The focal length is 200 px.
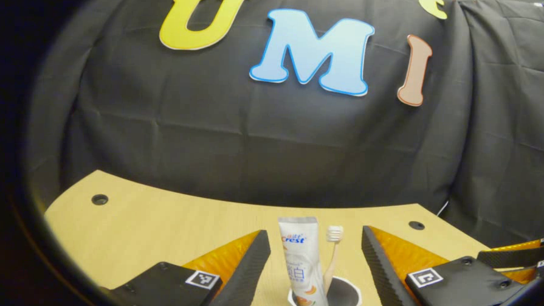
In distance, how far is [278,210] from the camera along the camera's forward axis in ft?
1.79

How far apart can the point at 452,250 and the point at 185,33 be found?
1.21 m

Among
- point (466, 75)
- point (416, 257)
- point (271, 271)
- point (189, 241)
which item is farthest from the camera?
point (466, 75)

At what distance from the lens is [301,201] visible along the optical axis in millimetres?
702

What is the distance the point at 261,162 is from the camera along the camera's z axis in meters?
0.67

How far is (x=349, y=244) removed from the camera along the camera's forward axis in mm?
392

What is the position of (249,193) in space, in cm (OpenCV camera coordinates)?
(-8.6, 16.4, 69.1)

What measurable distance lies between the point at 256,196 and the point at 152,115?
514mm

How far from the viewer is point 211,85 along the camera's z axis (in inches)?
24.29

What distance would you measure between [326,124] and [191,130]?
0.47 metres

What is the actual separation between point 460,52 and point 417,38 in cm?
33.9

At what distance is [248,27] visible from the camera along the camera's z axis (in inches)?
22.48

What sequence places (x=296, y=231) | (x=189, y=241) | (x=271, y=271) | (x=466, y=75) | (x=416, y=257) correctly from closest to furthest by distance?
(x=416, y=257)
(x=296, y=231)
(x=271, y=271)
(x=189, y=241)
(x=466, y=75)

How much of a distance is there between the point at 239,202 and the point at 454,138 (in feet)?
3.35

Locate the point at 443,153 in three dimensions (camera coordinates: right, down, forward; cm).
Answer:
(77.8, 1.8, 63.8)

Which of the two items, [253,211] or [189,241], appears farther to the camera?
[253,211]

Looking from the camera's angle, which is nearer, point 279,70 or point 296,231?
point 296,231

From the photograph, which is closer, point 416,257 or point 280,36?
point 416,257

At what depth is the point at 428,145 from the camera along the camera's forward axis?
63.5 cm

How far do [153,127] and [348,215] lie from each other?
0.75 metres

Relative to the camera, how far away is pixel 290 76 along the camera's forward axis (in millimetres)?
606

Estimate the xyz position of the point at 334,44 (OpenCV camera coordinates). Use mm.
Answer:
(202, -437, 564)

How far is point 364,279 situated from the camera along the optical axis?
273 millimetres
